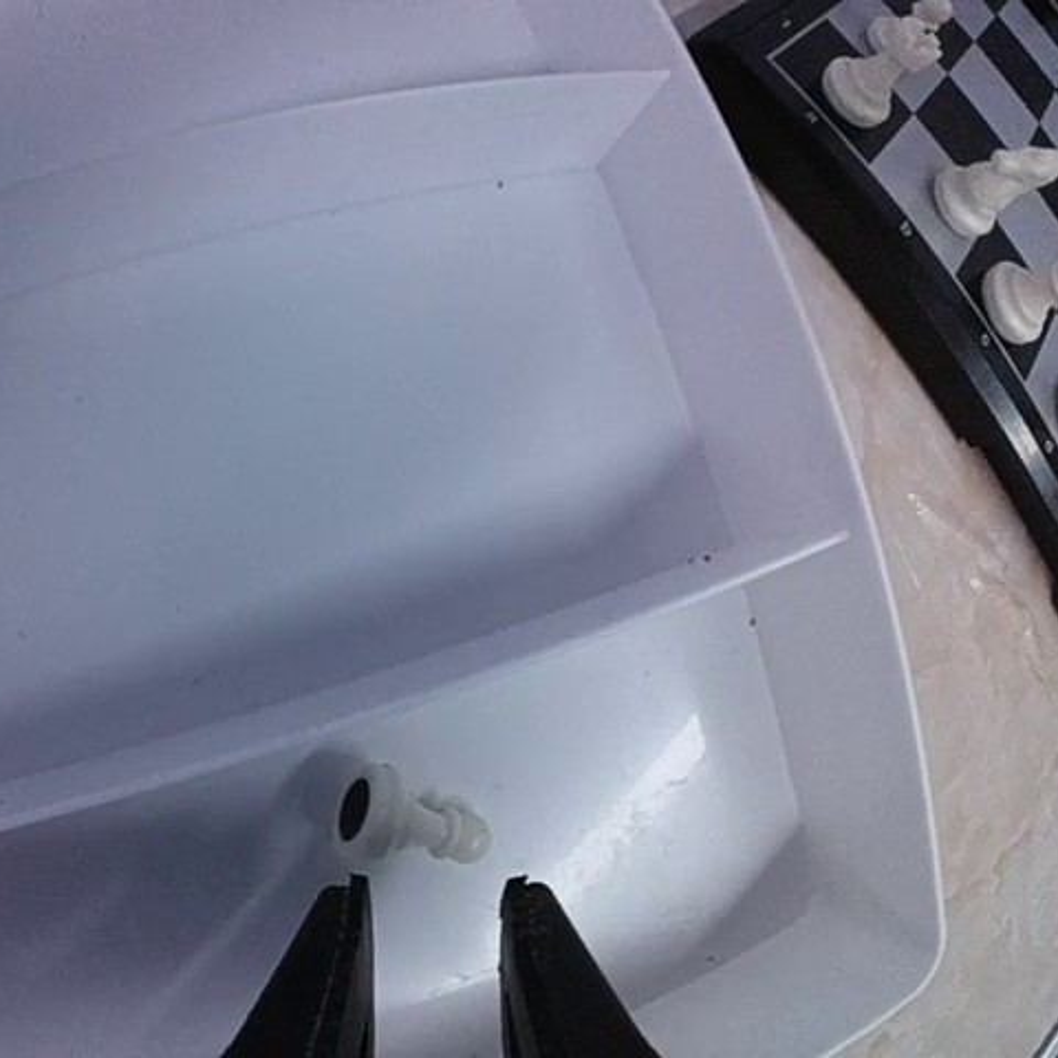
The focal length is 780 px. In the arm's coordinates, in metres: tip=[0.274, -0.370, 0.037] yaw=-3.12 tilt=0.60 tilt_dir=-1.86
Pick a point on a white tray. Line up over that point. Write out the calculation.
White tray: at (239, 391)
Spot straight below the gripper: (403, 861)
Error right in the picture ≈ -0.025 m
Error up in the picture ≈ 0.077 m
Picture right, in the arm's axes = (cos(yaw), sin(yaw)) = (cos(-3.12), sin(-3.12)) = (-1.000, -0.022)
Picture up, in the arm's axes = (-sin(yaw), cos(yaw)) = (0.022, -1.000)
Move = error right × picture right + error up × picture up = -0.025 × (-1.000, -0.022) + 0.077 × (0.022, -1.000) = (0.027, -0.076) m
Target = tip + move = (0.274, -0.370) + (0.027, -0.076) = (0.301, -0.446) m
Distance to move = √(0.027² + (-0.076)²) = 0.081 m
Lined up already (within 0.02 m)? 0.081 ≥ 0.02, so no
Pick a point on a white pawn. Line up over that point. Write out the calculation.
White pawn: at (975, 192)
Spot straight below the gripper: (403, 861)
Error right in the picture ≈ 0.127 m
Error up in the picture ≈ 0.126 m
Picture right, in the arm's axes = (cos(yaw), sin(yaw)) = (cos(-3.12), sin(-3.12)) = (-1.000, -0.022)
Picture up, in the arm's axes = (-sin(yaw), cos(yaw)) = (0.022, -1.000)
Move = error right × picture right + error up × picture up = 0.127 × (-1.000, -0.022) + 0.126 × (0.022, -1.000) = (-0.124, -0.129) m
Target = tip + move = (0.274, -0.370) + (-0.124, -0.129) = (0.150, -0.499) m
Distance to move = √((-0.124)² + (-0.129)²) = 0.179 m
Lined up already (within 0.02 m)? 0.179 ≥ 0.02, so no
